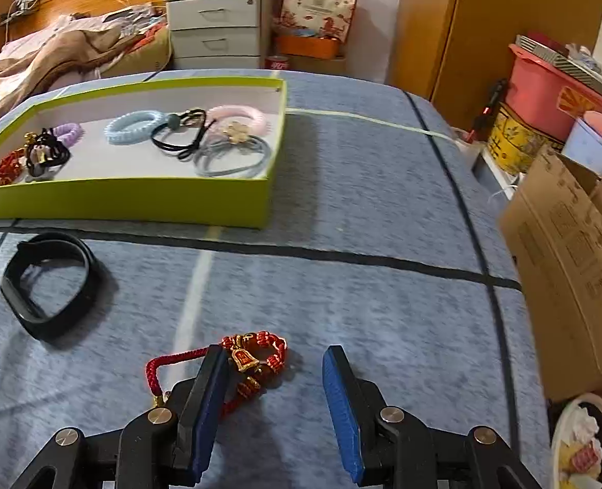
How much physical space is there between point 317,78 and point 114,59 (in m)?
0.942

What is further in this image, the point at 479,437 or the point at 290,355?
the point at 290,355

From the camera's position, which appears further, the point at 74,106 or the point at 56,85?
the point at 56,85

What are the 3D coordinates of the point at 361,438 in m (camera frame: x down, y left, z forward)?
(0.048, -0.016, 0.067)

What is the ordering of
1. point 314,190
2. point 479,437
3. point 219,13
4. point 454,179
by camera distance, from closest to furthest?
point 479,437
point 314,190
point 454,179
point 219,13

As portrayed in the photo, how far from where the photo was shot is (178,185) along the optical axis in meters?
0.145

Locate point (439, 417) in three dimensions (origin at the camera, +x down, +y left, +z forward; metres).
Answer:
(0.069, -0.060, 0.109)

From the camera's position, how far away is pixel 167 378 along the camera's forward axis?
0.363 feet

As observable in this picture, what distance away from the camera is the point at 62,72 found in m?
0.570

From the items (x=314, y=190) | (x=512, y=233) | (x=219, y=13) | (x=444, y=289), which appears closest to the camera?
(x=444, y=289)

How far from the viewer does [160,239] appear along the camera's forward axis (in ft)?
0.515

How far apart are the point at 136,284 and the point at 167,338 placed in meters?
0.035

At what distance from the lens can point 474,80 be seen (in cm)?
79.1

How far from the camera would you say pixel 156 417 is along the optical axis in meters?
0.067

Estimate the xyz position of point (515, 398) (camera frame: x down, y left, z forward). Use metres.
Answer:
(0.070, -0.107, 0.114)

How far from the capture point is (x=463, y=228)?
0.187 meters

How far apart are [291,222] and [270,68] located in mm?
1392

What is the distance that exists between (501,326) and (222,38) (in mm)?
1360

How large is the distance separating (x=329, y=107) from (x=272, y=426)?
26.5cm

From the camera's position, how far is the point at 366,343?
5.09 inches

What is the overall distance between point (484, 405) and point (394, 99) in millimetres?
311

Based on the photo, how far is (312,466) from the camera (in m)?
0.094

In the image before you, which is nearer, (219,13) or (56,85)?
(56,85)
